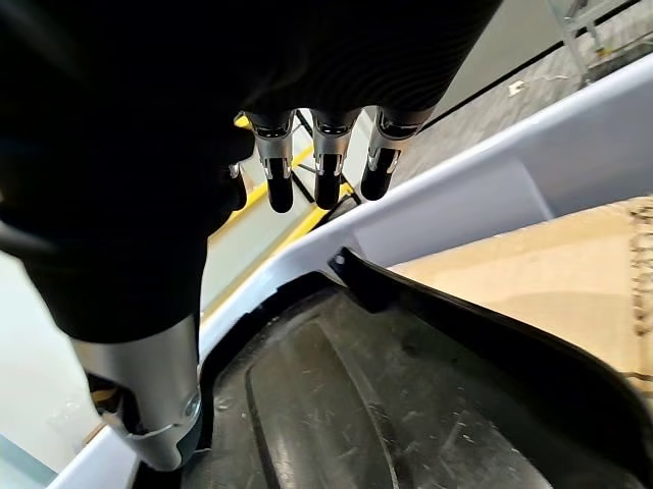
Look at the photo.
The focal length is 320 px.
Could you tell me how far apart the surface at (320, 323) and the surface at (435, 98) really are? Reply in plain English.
roughly 12.7 cm
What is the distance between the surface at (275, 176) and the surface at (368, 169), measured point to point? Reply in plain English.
Around 4.2 cm, point to point.
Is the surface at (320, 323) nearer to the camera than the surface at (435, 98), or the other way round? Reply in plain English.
The surface at (435, 98) sits closer.
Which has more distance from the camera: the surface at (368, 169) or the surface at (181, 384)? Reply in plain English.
The surface at (368, 169), it's more distant.
